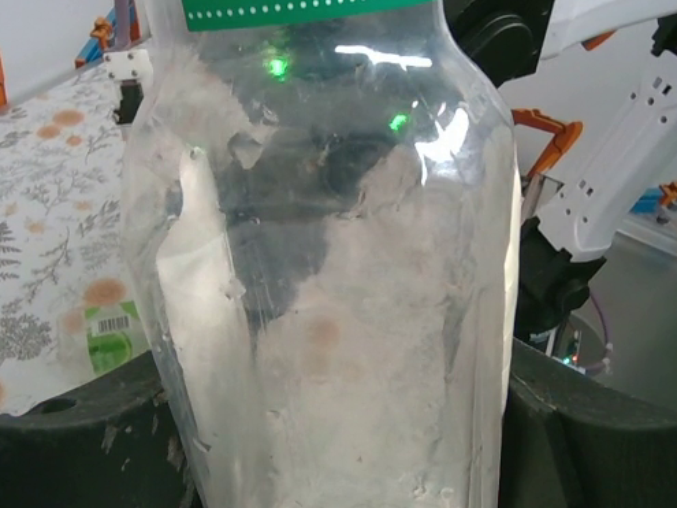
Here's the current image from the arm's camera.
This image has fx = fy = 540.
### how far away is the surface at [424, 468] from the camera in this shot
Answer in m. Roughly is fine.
0.08 m

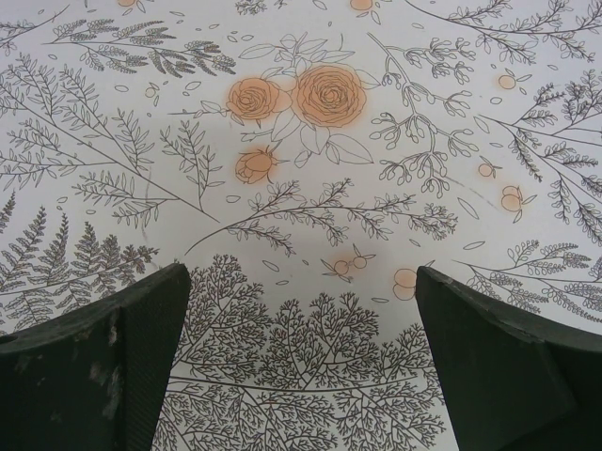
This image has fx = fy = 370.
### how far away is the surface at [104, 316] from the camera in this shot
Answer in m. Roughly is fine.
0.09 m

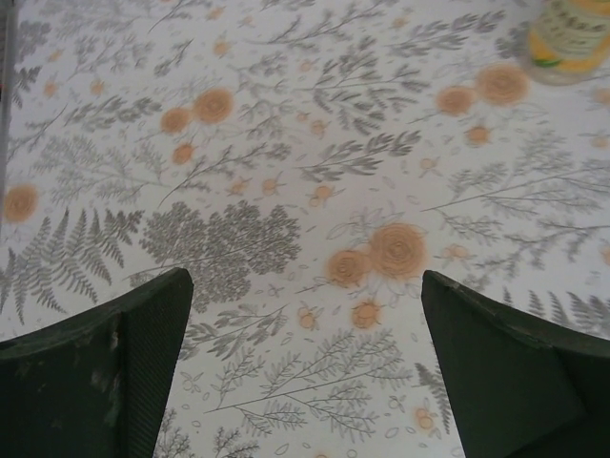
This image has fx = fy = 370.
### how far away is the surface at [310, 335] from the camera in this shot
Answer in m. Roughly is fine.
0.29 m

